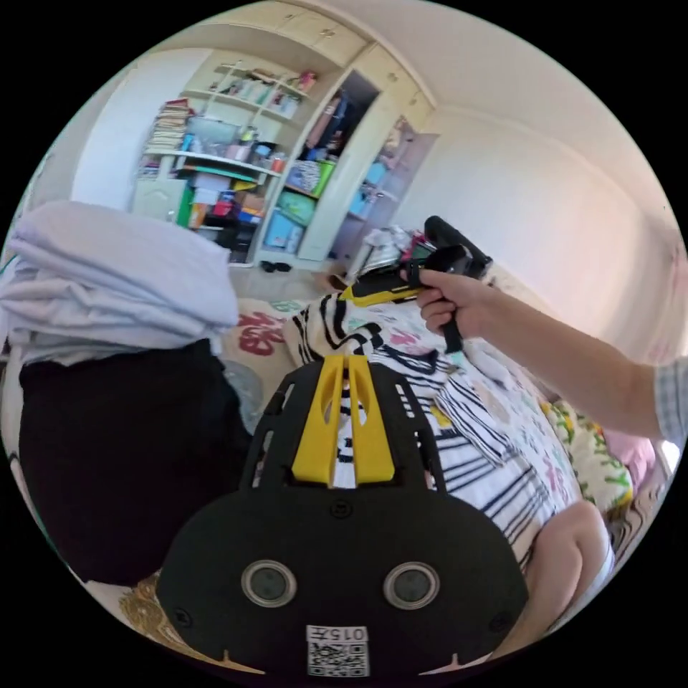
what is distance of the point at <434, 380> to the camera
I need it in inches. The point at <434, 380> sits about 17 inches away.
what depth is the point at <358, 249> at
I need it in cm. Roughly 216 centimetres from the viewpoint.
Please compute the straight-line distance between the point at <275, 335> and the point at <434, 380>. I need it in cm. About 36 centimetres.
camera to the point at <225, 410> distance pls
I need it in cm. That's 15 centimetres.
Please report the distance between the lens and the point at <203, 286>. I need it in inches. Somewhere near 6 inches.
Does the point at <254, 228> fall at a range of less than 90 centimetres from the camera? no
